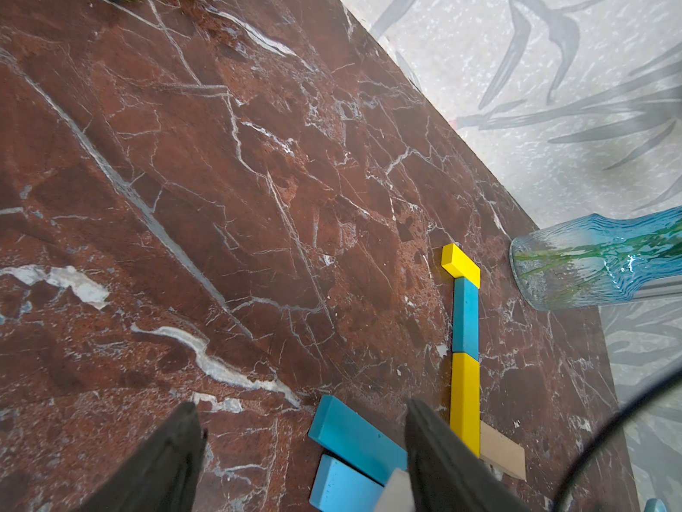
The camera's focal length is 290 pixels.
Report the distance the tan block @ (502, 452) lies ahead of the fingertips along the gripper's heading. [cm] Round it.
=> Roughly 13 centimeters ahead of the tips.
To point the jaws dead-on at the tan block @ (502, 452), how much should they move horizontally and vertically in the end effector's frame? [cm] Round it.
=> That's 22 centimeters to the right and 23 centimeters down.
